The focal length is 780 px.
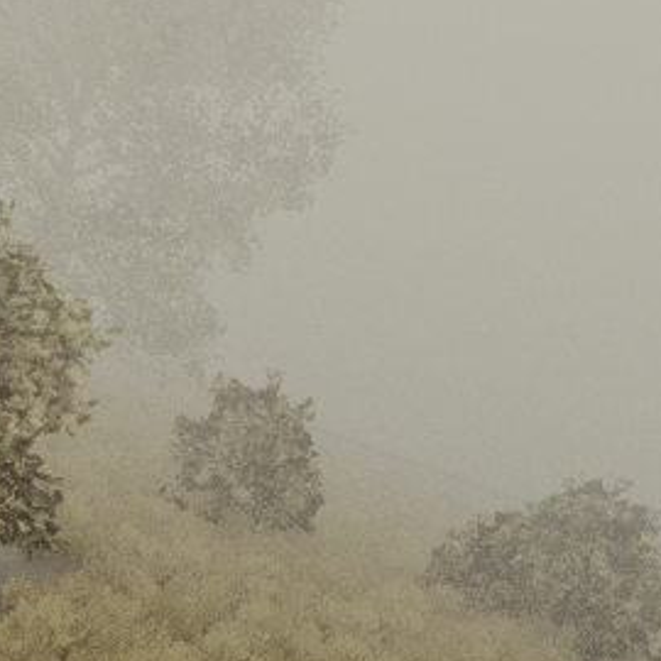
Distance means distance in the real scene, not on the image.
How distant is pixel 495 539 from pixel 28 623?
10.2m

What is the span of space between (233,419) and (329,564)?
3.45 meters

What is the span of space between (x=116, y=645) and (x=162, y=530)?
477 cm

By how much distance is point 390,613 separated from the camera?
37.9 ft

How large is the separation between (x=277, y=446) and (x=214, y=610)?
520 cm

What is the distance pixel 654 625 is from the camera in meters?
14.7

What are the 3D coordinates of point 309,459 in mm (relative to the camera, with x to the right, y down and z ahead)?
(-349, 2381, 13763)

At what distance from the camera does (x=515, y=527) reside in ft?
49.6

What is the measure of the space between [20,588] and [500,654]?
7604 millimetres

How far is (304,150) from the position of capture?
23.9 meters

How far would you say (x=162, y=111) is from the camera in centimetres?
2290

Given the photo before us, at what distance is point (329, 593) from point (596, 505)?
7.71 m

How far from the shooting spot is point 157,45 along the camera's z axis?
19.4m

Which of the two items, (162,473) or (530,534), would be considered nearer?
(162,473)

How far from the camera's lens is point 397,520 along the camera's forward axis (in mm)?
22100

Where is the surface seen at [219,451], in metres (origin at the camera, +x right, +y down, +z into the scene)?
(-1.86, 2.14, 13.15)

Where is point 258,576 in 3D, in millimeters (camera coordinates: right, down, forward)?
(-1012, 3539, 10712)

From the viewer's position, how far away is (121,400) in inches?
1094

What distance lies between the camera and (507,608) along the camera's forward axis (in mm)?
14919
